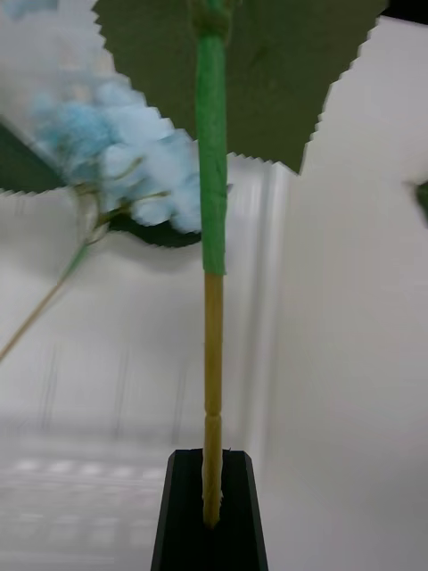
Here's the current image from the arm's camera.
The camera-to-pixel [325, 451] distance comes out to 32 centimeters.
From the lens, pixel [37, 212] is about 31 centimeters away.
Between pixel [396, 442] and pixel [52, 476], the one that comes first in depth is pixel [52, 476].
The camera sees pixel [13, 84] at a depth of 31 centimeters.
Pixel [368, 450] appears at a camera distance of 33 centimeters.
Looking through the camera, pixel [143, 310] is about 31 centimeters away.
